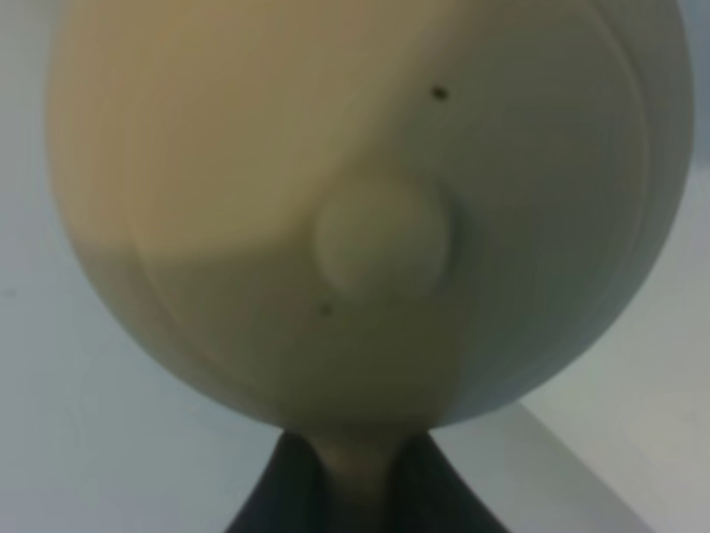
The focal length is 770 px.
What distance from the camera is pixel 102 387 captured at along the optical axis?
328mm

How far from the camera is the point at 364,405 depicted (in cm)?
9.8

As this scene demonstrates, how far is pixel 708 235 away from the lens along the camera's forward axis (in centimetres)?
23.2

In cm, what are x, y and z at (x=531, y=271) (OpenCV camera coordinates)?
(2.1, 0.1, 9.3)

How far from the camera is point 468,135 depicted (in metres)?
0.085

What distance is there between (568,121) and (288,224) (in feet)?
0.110

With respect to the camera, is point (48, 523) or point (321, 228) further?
point (48, 523)

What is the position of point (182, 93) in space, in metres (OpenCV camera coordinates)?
(-0.019, -0.019, 0.084)

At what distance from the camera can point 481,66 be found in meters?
0.083

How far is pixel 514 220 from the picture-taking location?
90 millimetres

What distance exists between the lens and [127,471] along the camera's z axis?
327 millimetres

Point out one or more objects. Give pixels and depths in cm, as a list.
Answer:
- brown teapot (367, 190): 8.5 cm

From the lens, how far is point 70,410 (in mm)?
322

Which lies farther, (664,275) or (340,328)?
(664,275)

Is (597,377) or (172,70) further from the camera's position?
(597,377)

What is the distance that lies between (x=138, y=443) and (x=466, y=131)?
0.280 m

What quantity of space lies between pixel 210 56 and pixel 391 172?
0.076 feet

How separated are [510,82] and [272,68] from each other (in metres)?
0.026
